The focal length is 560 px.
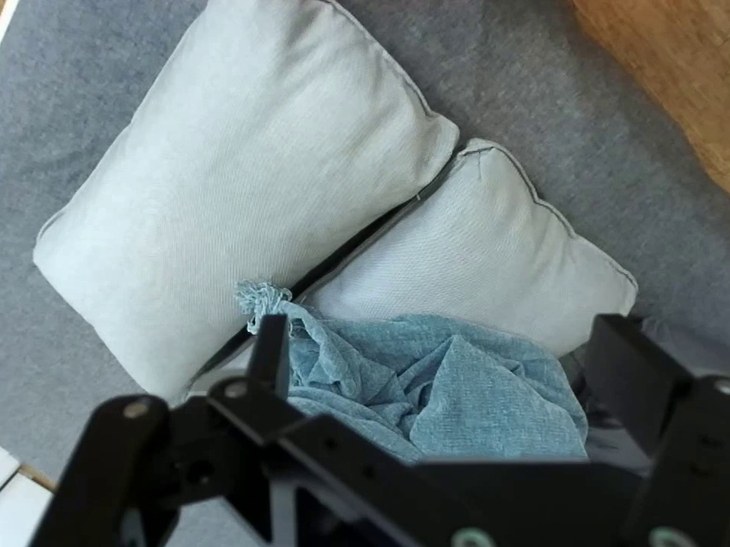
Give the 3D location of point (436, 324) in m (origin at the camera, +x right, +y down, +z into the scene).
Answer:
(0.095, 0.069, 0.751)

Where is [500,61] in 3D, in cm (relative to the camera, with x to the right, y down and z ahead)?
(19.4, -30.5, 81.7)

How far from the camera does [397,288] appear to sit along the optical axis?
0.759m

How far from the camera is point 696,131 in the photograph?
4.014 feet

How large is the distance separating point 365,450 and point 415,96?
658mm

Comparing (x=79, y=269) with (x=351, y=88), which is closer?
(x=351, y=88)

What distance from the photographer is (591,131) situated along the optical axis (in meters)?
0.855

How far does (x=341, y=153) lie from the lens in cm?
67.4

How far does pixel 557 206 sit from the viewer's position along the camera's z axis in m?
0.865

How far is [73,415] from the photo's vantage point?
129.2 centimetres

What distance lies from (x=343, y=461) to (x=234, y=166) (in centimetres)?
65.9

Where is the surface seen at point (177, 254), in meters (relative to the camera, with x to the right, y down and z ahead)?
(-0.267, -0.027, 0.780)

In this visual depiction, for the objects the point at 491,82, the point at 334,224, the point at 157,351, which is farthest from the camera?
the point at 157,351

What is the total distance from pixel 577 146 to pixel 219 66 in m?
0.530

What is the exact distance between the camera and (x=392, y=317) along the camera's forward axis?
773 millimetres

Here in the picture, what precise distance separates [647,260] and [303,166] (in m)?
0.577

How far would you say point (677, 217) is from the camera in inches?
35.59

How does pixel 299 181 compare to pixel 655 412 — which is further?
pixel 299 181

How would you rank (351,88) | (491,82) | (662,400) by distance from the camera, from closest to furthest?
(662,400), (351,88), (491,82)

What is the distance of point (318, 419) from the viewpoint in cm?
9.8

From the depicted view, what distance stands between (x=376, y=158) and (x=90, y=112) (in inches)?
22.10

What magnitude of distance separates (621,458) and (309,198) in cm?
59.6

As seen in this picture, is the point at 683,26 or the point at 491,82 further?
the point at 683,26
